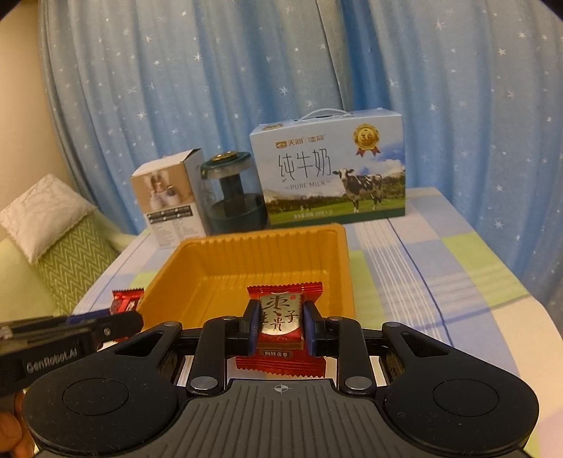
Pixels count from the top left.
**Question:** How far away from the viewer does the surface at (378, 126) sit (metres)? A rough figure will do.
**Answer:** approximately 0.40 m

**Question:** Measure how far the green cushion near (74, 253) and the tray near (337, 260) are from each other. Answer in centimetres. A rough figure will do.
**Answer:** approximately 114 cm

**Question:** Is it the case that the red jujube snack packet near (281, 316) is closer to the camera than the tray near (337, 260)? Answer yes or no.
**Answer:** yes

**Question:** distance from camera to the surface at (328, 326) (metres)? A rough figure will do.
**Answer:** approximately 0.10 m

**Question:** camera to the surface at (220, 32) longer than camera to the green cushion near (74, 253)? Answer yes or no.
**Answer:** no

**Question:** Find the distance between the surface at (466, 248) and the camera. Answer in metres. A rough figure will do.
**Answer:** approximately 0.36 m

